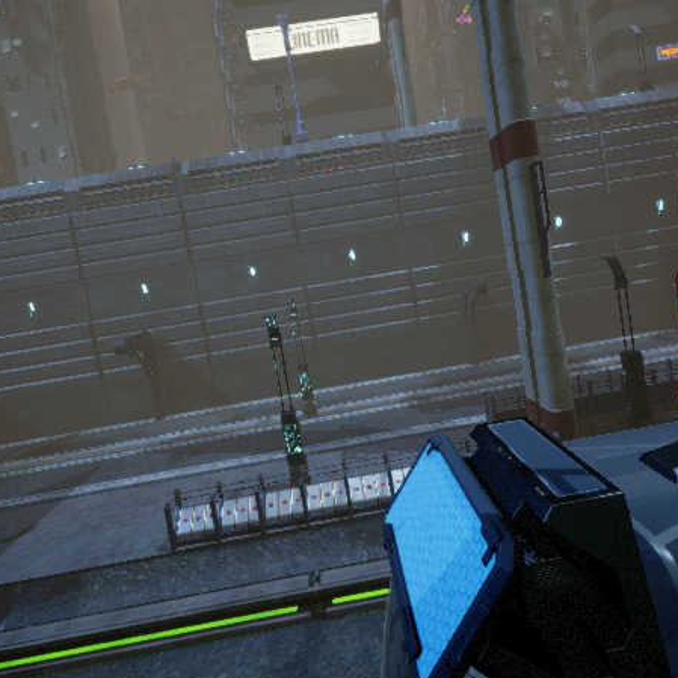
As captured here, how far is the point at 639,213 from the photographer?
27.0 m

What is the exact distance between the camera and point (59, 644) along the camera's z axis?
11.7 m

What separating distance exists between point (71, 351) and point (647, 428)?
2750 centimetres

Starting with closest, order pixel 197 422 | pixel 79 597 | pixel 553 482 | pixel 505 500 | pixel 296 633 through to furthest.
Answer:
pixel 553 482 → pixel 505 500 → pixel 296 633 → pixel 79 597 → pixel 197 422

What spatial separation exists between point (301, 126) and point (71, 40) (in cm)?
3209

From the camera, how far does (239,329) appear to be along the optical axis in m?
27.7

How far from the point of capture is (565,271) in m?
27.2

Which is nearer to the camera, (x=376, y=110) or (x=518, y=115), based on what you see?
(x=518, y=115)

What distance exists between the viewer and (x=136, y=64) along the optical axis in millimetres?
61186

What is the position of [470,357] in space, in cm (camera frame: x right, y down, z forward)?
(755, 91, 2760)

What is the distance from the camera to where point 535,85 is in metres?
36.0

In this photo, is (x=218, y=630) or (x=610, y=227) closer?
(x=218, y=630)

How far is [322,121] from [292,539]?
3230 cm

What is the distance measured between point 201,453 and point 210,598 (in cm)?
938

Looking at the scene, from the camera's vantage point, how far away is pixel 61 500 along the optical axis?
61.2 feet

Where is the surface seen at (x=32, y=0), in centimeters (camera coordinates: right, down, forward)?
(-2491, -2761, 3756)

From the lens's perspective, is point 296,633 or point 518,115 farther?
point 518,115

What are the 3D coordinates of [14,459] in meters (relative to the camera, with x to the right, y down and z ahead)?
(-15.78, 5.71, 24.93)

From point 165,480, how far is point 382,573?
33.3ft

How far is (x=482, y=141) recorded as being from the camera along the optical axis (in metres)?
26.4

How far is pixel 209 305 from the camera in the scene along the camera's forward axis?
89.3 feet

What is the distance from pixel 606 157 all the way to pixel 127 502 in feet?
95.1

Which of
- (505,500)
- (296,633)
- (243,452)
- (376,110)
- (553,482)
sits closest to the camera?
(553,482)
